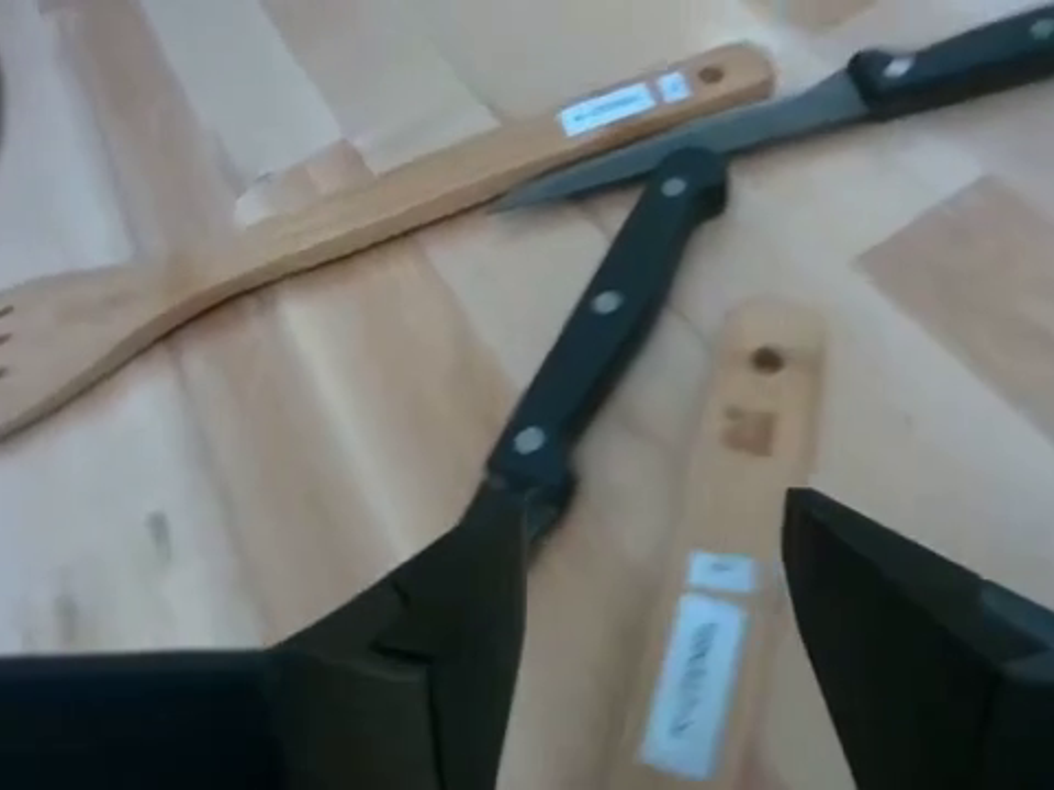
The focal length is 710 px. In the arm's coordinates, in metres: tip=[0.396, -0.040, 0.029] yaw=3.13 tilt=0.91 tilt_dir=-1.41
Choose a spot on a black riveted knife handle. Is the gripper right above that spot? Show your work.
Black riveted knife handle: pixel (609, 325)
Spot straight below the gripper: (697, 601)
Gap right in the picture: about -0.017 m
Gap up in the picture: about 0.066 m
Picture right, in the arm's axes = (cos(yaw), sin(yaw)) = (cos(3.13), sin(3.13)) = (-1.000, 0.012)
Picture up, in the arm's axes = (-sin(yaw), cos(yaw)) = (-0.012, -1.000)
Move = gap right * picture right + gap up * picture up = -0.017 * (-1.000, 0.012) + 0.066 * (-0.012, -1.000) = (0.016, -0.066) m
Target = tip + move = (0.396, -0.040) + (0.016, -0.066) = (0.412, -0.106) m
Length of the move = sqrt(0.016^2 + (-0.066)^2) = 0.068 m
Lined up (within 0.02 m)? 0.068 >= 0.02, so no
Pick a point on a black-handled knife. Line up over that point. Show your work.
Black-handled knife: pixel (1024, 47)
Spot straight below the gripper: (697, 601)
Gap right in the picture: about 0.099 m
Gap up in the picture: about 0.142 m
Picture right, in the arm's axes = (cos(yaw), sin(yaw)) = (cos(3.13), sin(3.13)) = (-1.000, 0.012)
Picture up, in the arm's axes = (-sin(yaw), cos(yaw)) = (-0.012, -1.000)
Move = gap right * picture right + gap up * picture up = 0.099 * (-1.000, 0.012) + 0.142 * (-0.012, -1.000) = (-0.101, -0.141) m
Target = tip + move = (0.396, -0.040) + (-0.101, -0.141) = (0.295, -0.181) m
Length of the move = sqrt((-0.101)^2 + (-0.141)^2) = 0.173 m
Lined up before moving (within 0.02 m)? 0.173 >= 0.02, so no
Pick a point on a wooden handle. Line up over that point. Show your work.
Wooden handle: pixel (468, 174)
Spot straight below the gripper: (697, 601)
Gap right in the picture: about -0.060 m
Gap up in the picture: about 0.129 m
Picture right, in the arm's axes = (cos(yaw), sin(yaw)) = (cos(3.13), sin(3.13)) = (-1.000, 0.012)
Picture up, in the arm's axes = (-sin(yaw), cos(yaw)) = (-0.012, -1.000)
Move = gap right * picture right + gap up * picture up = -0.060 * (-1.000, 0.012) + 0.129 * (-0.012, -1.000) = (0.058, -0.130) m
Target = tip + move = (0.396, -0.040) + (0.058, -0.130) = (0.454, -0.170) m
Length of the move = sqrt(0.058^2 + (-0.130)^2) = 0.142 m
Lined up before moving (within 0.02 m)? 0.142 >= 0.02, so no
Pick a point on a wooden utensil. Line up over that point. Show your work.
Wooden utensil: pixel (29, 343)
Spot straight below the gripper: (697, 601)
Gap right in the picture: about -0.201 m
Gap up in the picture: about 0.089 m
Picture right, in the arm's axes = (cos(yaw), sin(yaw)) = (cos(3.13), sin(3.13)) = (-1.000, 0.012)
Picture up, in the arm's axes = (-sin(yaw), cos(yaw)) = (-0.012, -1.000)
Move = gap right * picture right + gap up * picture up = -0.201 * (-1.000, 0.012) + 0.089 * (-0.012, -1.000) = (0.200, -0.091) m
Target = tip + move = (0.396, -0.040) + (0.200, -0.091) = (0.596, -0.131) m
Length of the move = sqrt(0.200^2 + (-0.091)^2) = 0.220 m
Lined up before moving (within 0.02 m)? 0.220 >= 0.02, so no
